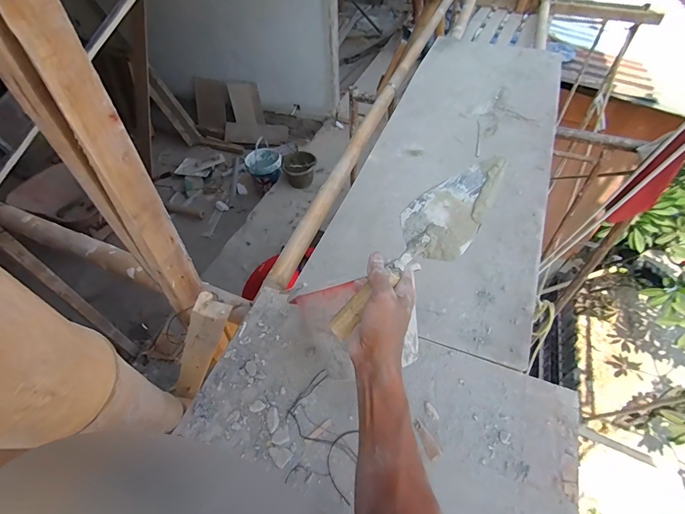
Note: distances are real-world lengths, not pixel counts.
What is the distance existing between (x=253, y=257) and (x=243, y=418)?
161.4 cm

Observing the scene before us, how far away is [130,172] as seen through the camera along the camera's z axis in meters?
0.528

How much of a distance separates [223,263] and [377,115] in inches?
55.64

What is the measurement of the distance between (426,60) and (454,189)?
1.279 metres

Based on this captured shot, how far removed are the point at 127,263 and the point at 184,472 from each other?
0.616 metres

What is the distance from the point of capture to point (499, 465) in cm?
57.4

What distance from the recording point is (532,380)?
65.7cm

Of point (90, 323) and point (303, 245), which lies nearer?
point (303, 245)

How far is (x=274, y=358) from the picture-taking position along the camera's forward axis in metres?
0.730

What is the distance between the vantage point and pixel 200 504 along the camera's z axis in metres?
0.583

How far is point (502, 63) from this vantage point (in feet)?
4.535

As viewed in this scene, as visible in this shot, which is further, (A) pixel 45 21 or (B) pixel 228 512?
(B) pixel 228 512

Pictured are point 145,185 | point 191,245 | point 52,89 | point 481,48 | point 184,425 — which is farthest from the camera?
point 191,245

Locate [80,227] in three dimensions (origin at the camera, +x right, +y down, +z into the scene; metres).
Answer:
(-1.740, -0.198, 2.261)

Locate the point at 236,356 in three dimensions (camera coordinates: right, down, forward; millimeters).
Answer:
(-230, 216, 736)

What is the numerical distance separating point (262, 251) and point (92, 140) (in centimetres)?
178.9

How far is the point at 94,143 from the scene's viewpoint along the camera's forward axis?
464mm

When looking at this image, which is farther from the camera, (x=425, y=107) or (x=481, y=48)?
(x=481, y=48)

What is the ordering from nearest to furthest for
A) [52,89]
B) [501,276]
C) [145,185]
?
[52,89] < [145,185] < [501,276]

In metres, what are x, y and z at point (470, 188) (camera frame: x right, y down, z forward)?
(0.147, -0.079, 0.392)

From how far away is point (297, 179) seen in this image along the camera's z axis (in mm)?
2480

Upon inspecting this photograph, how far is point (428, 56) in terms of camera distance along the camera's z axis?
1.438 meters

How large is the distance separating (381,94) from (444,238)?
113.1cm
